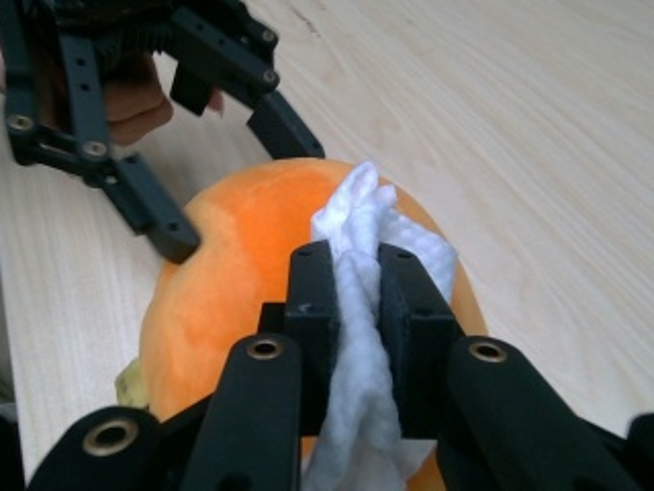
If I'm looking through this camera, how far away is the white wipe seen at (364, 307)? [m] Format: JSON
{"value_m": 0.09}
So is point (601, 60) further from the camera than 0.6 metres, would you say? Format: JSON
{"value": false}
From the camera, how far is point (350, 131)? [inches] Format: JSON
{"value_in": 12}
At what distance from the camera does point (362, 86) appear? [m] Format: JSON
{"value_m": 0.33}
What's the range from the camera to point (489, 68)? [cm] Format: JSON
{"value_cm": 35}
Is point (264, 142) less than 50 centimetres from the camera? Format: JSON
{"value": true}
